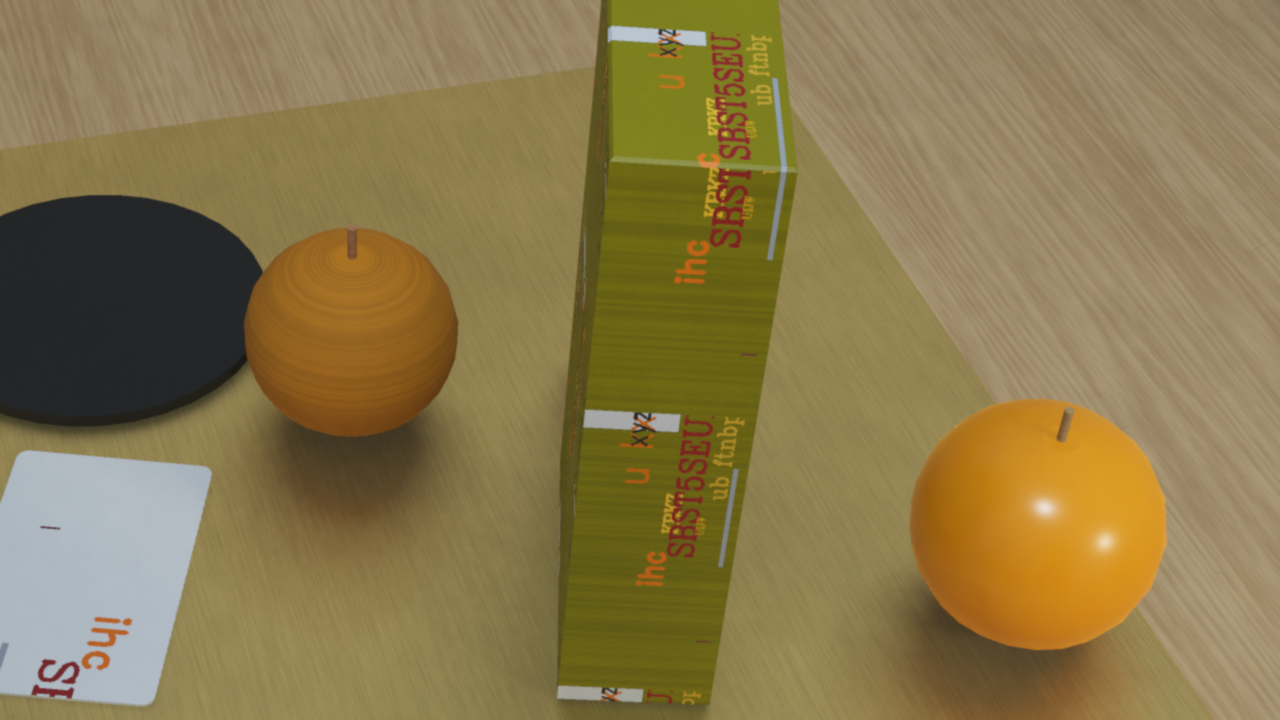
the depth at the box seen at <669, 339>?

It's 512 millimetres away.

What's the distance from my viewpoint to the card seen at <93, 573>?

Its depth is about 611 millimetres.

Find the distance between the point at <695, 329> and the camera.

Estimated at 510 millimetres.

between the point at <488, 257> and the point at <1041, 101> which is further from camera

I'd go with the point at <1041, 101>.

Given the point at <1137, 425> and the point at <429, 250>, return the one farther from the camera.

Farther: the point at <1137, 425>

